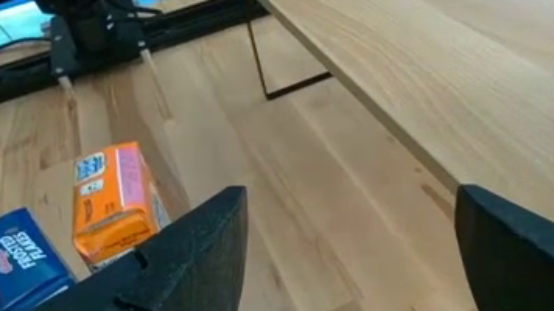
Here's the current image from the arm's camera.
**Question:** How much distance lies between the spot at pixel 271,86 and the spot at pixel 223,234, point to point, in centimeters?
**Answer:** 49.9 cm

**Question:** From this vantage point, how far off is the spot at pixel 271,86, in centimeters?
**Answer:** 57.7 cm

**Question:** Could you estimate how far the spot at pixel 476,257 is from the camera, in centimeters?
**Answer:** 9.3 cm

